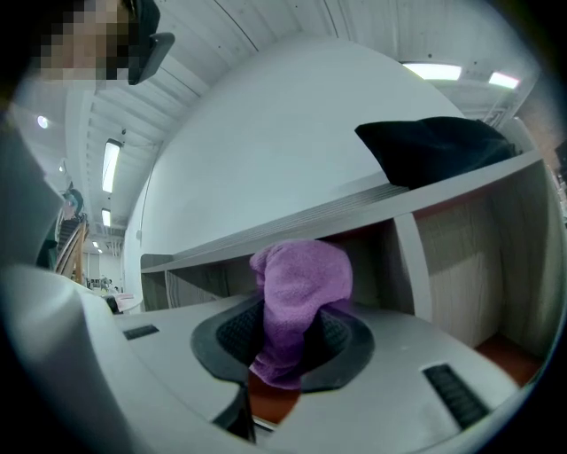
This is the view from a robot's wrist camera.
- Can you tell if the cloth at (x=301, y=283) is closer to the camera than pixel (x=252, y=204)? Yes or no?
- Yes
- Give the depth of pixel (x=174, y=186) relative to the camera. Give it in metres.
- About 0.557 m from the camera.
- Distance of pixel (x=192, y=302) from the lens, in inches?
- The depth is 7.9 in.
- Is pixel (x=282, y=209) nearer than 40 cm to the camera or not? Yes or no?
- Yes
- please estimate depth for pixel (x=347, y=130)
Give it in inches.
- 8.5 in from the camera.
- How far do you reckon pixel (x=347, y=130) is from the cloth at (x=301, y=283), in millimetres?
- Estimated: 282 mm.
